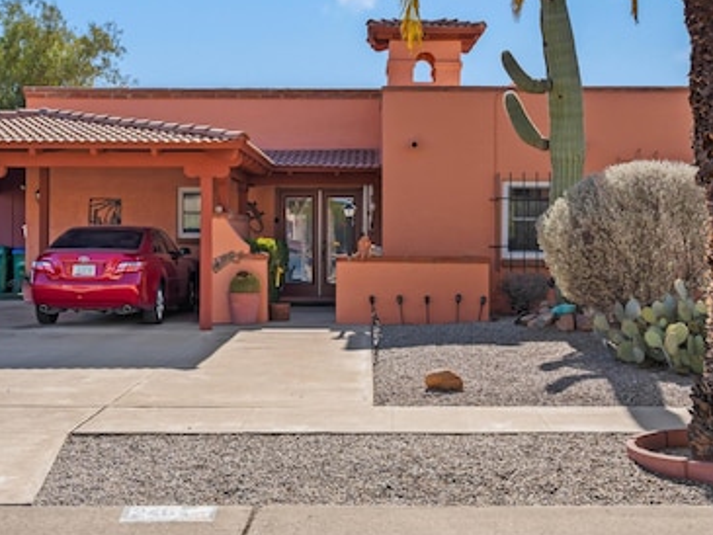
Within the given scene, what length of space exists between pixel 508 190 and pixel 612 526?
509 inches

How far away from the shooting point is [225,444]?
7.98 meters

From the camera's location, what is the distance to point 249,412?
360 inches

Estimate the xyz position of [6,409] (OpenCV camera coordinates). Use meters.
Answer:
(-3.02, 1.22, 9.28)

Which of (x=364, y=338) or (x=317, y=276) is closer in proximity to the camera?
(x=364, y=338)

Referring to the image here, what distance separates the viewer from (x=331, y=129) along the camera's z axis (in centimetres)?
2230

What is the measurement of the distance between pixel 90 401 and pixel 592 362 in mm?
5283

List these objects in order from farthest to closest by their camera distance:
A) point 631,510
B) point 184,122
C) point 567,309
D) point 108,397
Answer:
point 184,122 → point 567,309 → point 108,397 → point 631,510

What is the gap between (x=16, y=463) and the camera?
7423 mm

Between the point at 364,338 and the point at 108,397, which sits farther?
the point at 364,338

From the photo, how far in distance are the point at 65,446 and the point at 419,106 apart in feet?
39.3

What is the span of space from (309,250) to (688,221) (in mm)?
11187

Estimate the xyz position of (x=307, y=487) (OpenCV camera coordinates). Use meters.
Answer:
(-0.31, 1.39, 6.86)

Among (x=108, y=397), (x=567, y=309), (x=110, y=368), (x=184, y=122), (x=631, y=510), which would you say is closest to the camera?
(x=631, y=510)

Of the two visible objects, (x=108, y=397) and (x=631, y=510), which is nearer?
(x=631, y=510)

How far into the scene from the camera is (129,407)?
9405mm

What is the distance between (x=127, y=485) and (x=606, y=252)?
693 centimetres

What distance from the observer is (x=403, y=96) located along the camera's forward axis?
1874 centimetres

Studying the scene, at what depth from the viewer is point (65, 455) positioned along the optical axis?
25.0 ft

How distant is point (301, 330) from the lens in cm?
1590

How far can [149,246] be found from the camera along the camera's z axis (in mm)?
16395

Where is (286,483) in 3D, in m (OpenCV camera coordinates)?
(-0.45, 1.38, 6.93)

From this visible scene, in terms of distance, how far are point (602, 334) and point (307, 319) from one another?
6891 mm
